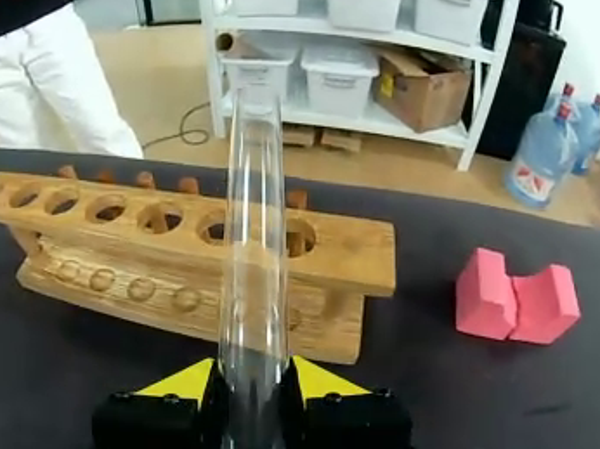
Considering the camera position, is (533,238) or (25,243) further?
(533,238)

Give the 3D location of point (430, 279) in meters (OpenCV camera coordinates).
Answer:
(0.093, 0.039, 0.247)

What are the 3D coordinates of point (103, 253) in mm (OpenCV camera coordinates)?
(-133, 20, 222)

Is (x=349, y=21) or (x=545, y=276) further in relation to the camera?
(x=349, y=21)

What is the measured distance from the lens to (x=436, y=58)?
1386 millimetres

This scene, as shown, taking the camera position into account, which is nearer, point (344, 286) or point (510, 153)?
point (344, 286)

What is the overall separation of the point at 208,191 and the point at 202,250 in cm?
15.4

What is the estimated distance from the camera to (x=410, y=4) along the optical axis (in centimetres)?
122.5

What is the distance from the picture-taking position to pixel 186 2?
2.842 meters

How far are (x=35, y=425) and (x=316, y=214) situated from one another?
0.670ft

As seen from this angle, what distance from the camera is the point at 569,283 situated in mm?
201

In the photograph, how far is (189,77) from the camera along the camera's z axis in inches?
84.06

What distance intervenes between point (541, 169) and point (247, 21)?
4.379ft

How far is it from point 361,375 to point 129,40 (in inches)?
133.01

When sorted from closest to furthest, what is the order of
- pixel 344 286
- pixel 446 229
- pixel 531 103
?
pixel 344 286
pixel 446 229
pixel 531 103

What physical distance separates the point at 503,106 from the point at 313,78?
35.56 inches

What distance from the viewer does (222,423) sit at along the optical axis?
0.094m

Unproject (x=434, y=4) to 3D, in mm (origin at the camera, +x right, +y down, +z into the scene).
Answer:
(489, -767, 1057)

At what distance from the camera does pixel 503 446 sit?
16.5 cm

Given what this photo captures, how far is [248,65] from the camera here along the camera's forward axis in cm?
138.0

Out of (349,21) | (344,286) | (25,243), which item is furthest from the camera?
(349,21)

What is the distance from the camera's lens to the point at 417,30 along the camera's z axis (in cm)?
117.0

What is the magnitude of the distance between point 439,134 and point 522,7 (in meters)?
0.759
